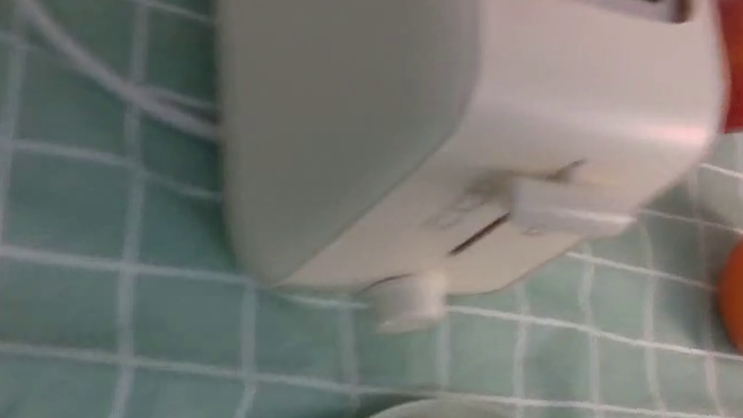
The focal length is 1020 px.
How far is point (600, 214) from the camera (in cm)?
34.4
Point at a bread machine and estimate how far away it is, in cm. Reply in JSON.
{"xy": [470, 104], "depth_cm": 29.9}
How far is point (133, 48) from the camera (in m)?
0.41
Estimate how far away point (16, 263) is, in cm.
36.6
